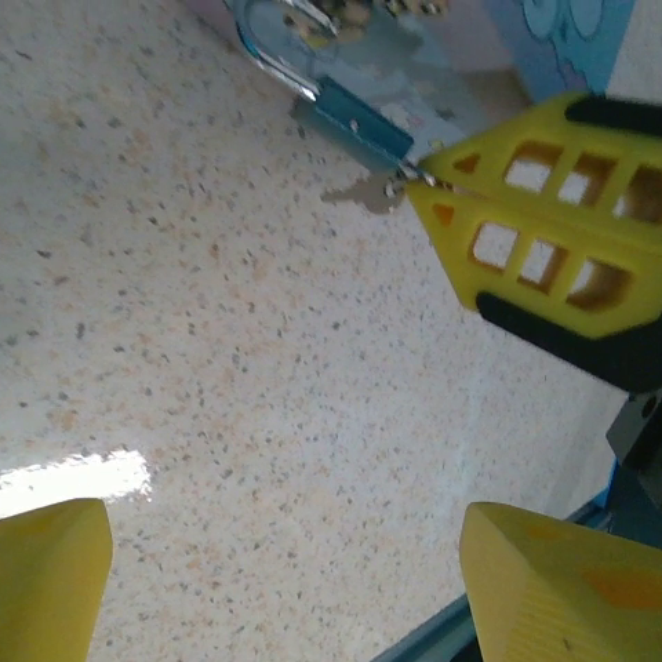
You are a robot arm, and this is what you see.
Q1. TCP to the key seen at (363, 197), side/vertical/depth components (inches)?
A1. 1.2 to the right; 0.9 up; 5.6 forward

